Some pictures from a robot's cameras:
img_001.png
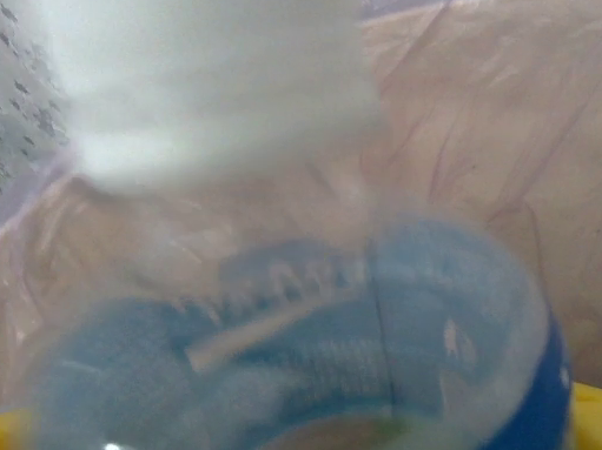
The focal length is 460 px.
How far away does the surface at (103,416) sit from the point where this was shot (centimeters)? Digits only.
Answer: 7.9
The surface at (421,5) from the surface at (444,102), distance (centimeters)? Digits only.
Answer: 3.2
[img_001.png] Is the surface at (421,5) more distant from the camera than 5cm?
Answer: yes
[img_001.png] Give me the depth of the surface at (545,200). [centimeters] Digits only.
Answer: 17.0
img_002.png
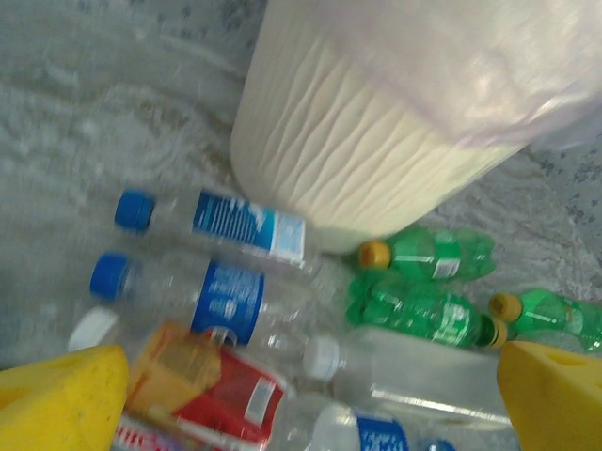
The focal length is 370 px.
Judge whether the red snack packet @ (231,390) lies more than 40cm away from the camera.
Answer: no
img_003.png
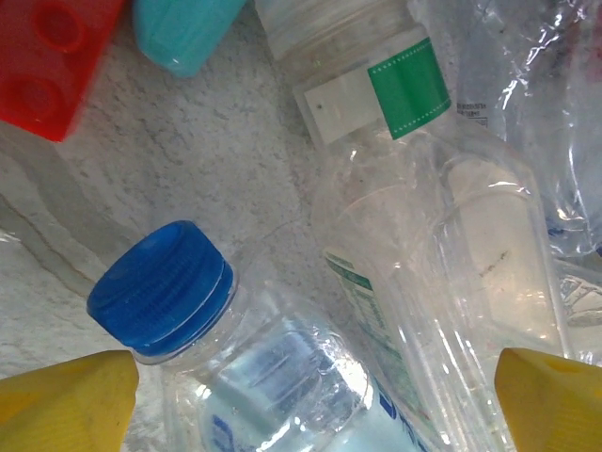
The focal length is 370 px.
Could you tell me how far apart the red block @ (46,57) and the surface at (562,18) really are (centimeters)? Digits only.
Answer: 19.5
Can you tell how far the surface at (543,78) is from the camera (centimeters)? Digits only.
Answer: 16.6
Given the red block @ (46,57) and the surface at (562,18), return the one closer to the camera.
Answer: red block @ (46,57)
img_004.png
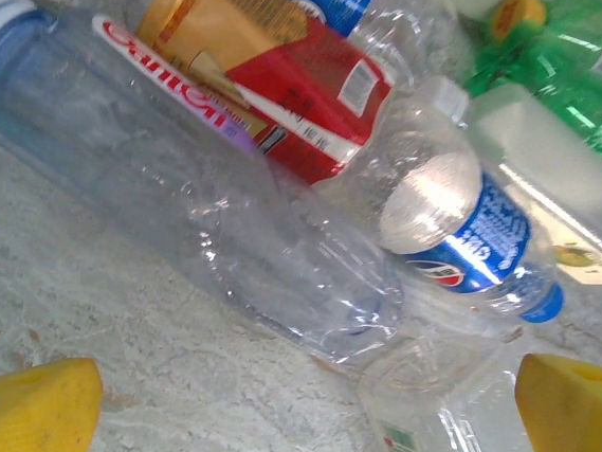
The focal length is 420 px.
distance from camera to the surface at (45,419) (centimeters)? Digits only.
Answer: 7.6
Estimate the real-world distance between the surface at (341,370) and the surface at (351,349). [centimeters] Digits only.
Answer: 4.3
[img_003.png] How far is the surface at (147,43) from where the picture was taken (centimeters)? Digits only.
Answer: 8.7
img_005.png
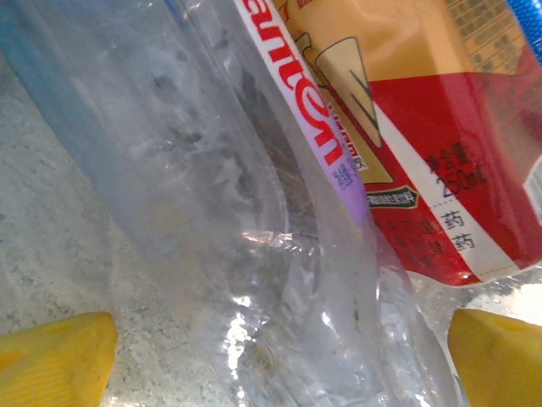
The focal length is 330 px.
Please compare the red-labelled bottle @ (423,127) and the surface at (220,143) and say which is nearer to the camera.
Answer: red-labelled bottle @ (423,127)
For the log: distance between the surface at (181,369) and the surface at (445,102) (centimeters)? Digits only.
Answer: 10.6
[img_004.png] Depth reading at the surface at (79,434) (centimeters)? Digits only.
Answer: 8.7
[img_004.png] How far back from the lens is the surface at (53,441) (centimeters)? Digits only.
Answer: 7.9
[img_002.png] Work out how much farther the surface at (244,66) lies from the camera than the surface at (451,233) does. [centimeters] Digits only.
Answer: 9.4
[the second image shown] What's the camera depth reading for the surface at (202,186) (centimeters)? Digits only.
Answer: 35.3
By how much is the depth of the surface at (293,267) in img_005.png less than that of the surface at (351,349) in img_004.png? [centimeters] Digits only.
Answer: 4.6
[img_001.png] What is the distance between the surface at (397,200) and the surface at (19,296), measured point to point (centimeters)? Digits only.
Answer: 12.8
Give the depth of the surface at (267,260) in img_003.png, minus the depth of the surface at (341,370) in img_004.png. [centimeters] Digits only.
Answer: -6.5
